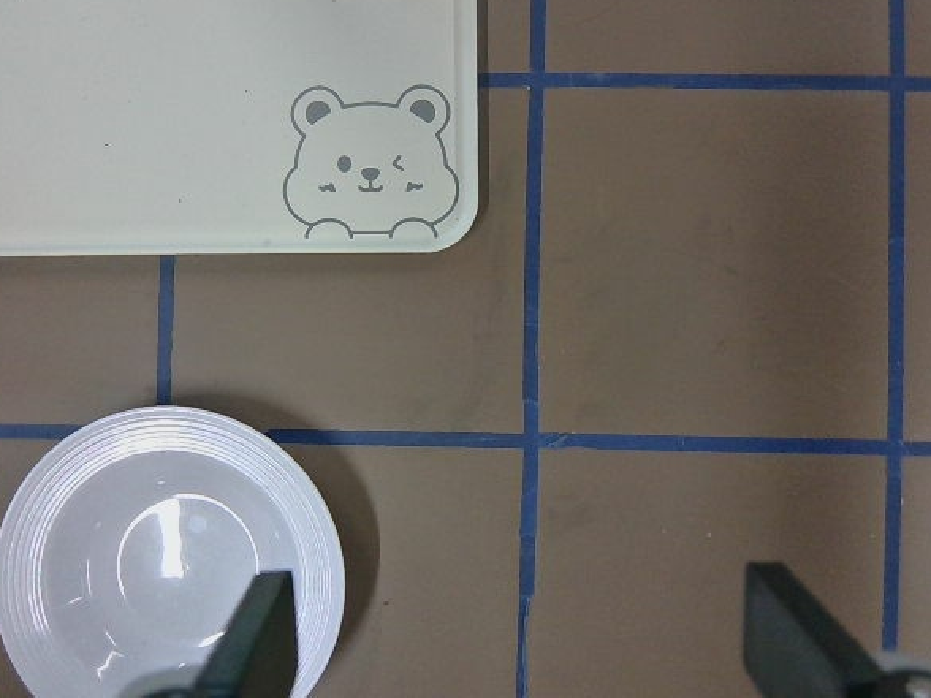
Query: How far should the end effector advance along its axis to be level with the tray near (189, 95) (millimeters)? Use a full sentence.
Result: Looking down the gripper's axis, the fingertips are behind the tray near (189, 95) by 352 millimeters.
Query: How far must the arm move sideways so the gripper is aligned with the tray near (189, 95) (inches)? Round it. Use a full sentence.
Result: Centering the tool tip on the tray near (189, 95) calls for a sideways translation of 8 inches to the left.
